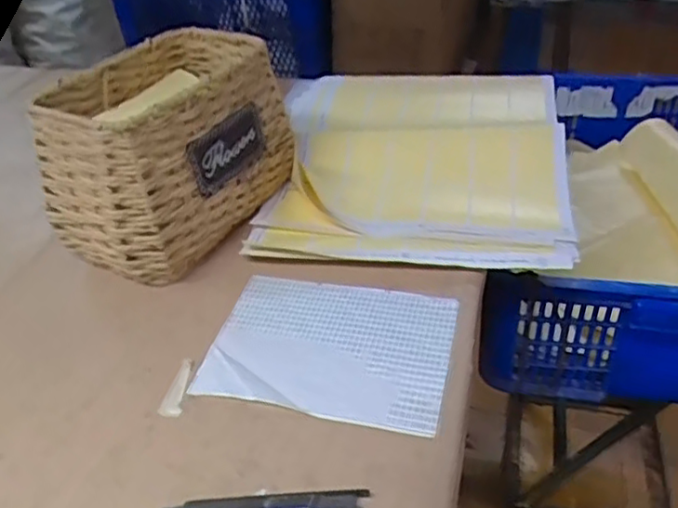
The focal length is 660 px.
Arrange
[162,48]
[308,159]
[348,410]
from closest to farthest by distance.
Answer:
[348,410]
[162,48]
[308,159]

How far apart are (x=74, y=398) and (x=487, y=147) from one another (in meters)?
0.498

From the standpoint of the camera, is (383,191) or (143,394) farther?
(383,191)

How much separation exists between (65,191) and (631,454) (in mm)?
1159

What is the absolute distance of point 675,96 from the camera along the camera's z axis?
1192 mm

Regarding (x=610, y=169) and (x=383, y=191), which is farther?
(x=610, y=169)

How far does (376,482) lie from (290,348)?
0.146 meters

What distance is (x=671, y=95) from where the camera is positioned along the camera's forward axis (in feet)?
3.885

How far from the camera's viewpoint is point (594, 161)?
3.649 feet

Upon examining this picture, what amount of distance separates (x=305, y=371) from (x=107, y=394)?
162 millimetres

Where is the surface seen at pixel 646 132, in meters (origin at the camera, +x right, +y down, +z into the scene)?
(0.510, -0.202, 1.087)

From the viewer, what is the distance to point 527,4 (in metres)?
2.331

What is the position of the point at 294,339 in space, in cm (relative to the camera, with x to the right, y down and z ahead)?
(-3.9, 7.5, 57.6)

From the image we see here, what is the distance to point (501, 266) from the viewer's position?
0.623 metres

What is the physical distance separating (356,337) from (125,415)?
19.8 centimetres

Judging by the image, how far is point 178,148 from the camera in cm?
58.6

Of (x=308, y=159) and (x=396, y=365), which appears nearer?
(x=396, y=365)

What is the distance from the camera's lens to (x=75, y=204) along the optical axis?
1.981 feet

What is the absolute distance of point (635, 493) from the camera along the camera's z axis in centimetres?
123.1

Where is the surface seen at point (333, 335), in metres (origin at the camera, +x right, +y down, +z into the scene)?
(-0.005, 0.071, 0.576)

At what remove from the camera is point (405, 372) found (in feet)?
1.764

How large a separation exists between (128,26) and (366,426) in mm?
2049

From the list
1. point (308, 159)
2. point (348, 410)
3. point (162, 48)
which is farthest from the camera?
point (308, 159)
